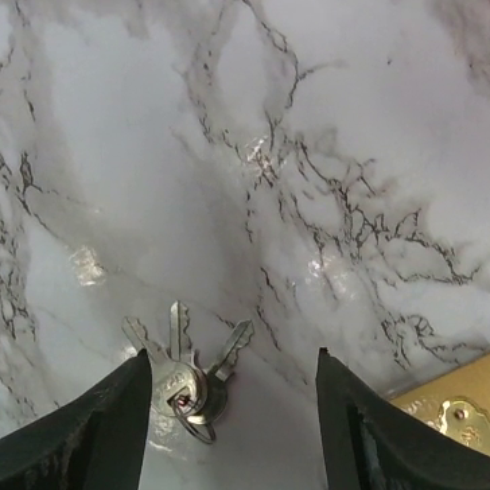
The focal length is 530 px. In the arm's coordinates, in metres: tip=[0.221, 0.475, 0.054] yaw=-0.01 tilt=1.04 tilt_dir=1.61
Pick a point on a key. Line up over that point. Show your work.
Key: at (221, 369)
Where the gripper would land: (246, 374)
Error right in the picture ~ -0.008 m
Error up in the picture ~ 0.002 m
Picture right, in the arm's axes = (cos(yaw), sin(yaw)) = (cos(-0.01), sin(-0.01)) = (1.000, -0.010)
Picture up, in the arm's axes = (-sin(yaw), cos(yaw)) = (0.010, 1.000)
Move = error right * picture right + error up * picture up = -0.008 * (1.000, -0.010) + 0.002 * (0.010, 1.000) = (-0.008, 0.002) m
New position = tip + move = (0.221, 0.475) + (-0.008, 0.002) = (0.213, 0.477) m
Length of the move = sqrt((-0.008)**2 + 0.002**2) = 0.008 m
Lined up to begin with (within 0.02 m)? 0.008 < 0.02, so yes
